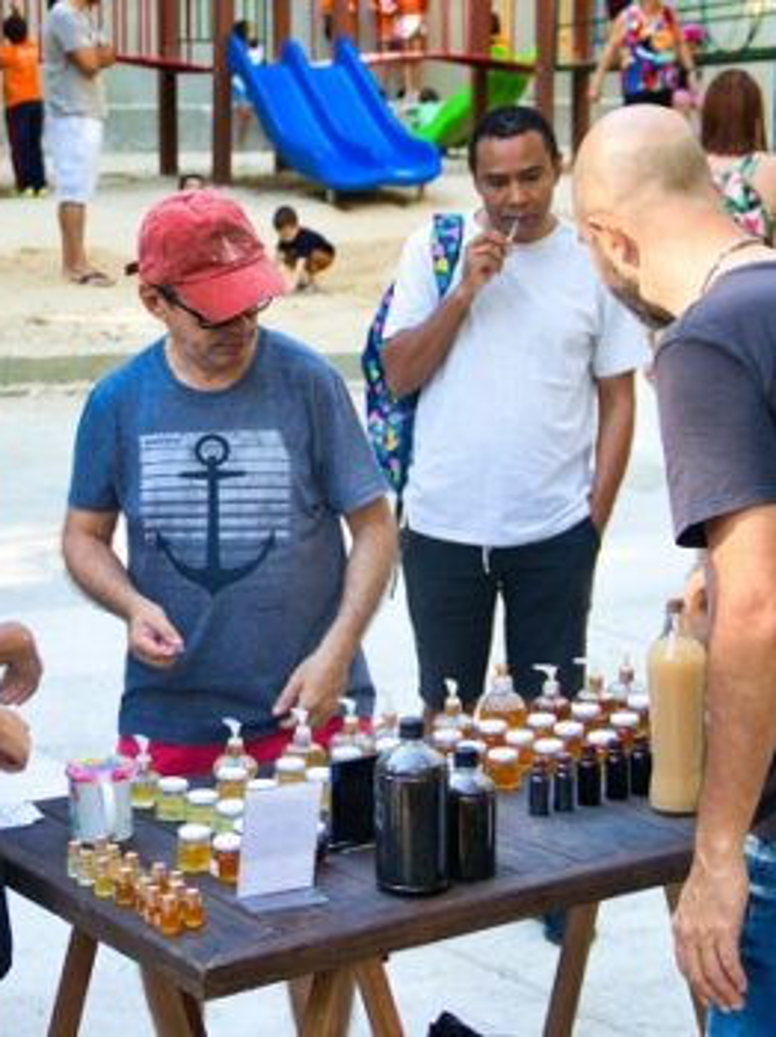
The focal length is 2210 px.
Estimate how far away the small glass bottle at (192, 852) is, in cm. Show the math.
Endpoints: (194, 823), (194, 874)
True span ≈ 7.4 cm
Span in pixels = 874 - 823 = 51 px
Depth = focal length * true span / span in pixels = 2210 * 7.4 / 51 = 320.7 cm
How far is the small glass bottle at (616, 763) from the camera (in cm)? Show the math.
Endpoints: (617, 735), (617, 800)
True span ≈ 10.4 cm
Span in pixels = 800 - 735 = 65 px
Depth = focal length * true span / span in pixels = 2210 * 10.4 / 65 = 353.6 cm
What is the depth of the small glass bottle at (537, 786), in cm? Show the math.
Endpoints: (538, 755), (538, 816)
True span ≈ 9.6 cm
Span in pixels = 816 - 755 = 61 px
Depth = focal length * true span / span in pixels = 2210 * 9.6 / 61 = 347.8 cm
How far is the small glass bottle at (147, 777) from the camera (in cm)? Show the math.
Endpoints: (144, 736), (145, 810)
True span ≈ 11.5 cm
Span in pixels = sqrt((145 - 144)^2 + (810 - 736)^2) = 74 px
Depth = focal length * true span / span in pixels = 2210 * 11.5 / 74 = 343.4 cm
